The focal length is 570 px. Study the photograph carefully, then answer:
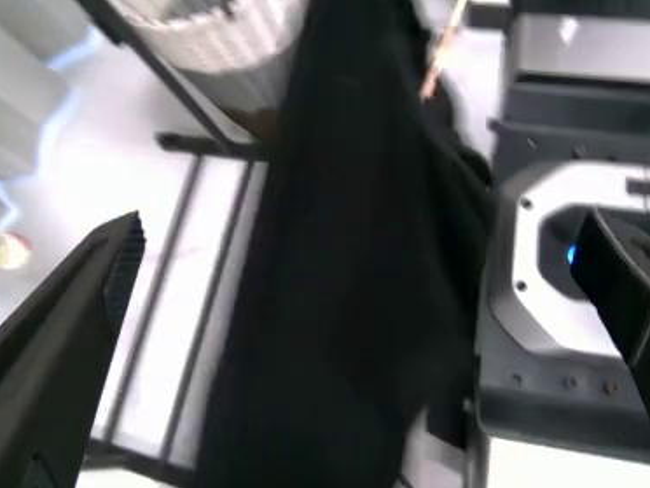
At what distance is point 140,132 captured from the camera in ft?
4.668

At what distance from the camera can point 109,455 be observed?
1126 mm

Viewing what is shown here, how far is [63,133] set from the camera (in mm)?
1357

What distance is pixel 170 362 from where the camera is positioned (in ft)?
3.943

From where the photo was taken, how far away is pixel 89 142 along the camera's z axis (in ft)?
4.705

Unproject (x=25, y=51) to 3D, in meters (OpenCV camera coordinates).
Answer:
(-0.646, -0.415, 1.212)

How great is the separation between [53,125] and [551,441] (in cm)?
130.6

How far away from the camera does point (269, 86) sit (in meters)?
1.073

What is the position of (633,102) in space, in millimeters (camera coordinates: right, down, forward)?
(228, -105, 423)

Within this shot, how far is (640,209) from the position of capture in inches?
15.75

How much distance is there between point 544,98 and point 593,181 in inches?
2.95

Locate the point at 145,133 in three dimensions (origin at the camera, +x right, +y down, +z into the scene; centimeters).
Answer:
(-44.8, -27.6, 141.9)

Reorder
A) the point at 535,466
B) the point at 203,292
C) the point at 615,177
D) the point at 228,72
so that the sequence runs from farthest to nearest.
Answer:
the point at 203,292 → the point at 228,72 → the point at 615,177 → the point at 535,466

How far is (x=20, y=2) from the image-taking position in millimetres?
1174

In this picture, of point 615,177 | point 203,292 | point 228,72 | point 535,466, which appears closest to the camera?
point 535,466

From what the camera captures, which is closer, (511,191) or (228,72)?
(511,191)

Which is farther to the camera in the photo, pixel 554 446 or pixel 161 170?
pixel 161 170

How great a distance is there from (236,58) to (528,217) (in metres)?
0.717

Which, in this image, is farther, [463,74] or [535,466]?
[463,74]

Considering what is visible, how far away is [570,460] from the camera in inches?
13.42

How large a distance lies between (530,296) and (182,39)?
0.763m

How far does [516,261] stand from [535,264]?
13 mm

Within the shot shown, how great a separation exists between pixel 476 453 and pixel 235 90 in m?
0.881
